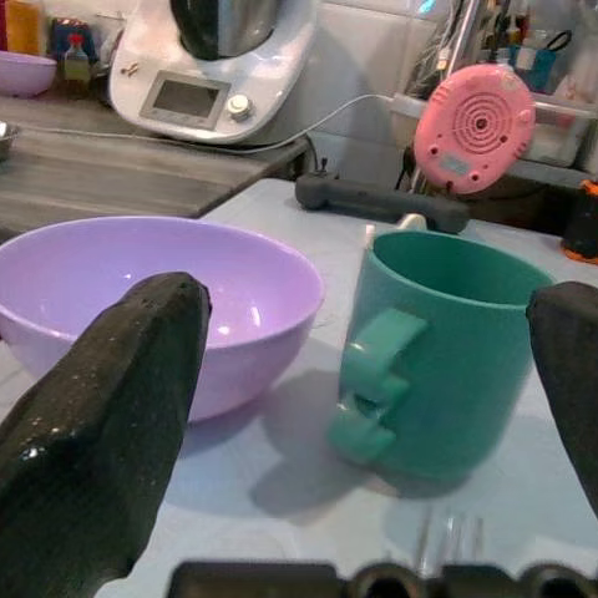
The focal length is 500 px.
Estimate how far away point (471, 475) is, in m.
0.23
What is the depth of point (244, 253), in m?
0.29
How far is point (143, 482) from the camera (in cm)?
7.1
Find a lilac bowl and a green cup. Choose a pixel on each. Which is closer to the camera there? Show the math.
Lilac bowl: pixel (52, 277), depth ≈ 23.7 cm
Green cup: pixel (437, 360), depth ≈ 18.0 cm
Comparison: 18.0 < 23.7
Answer: green cup
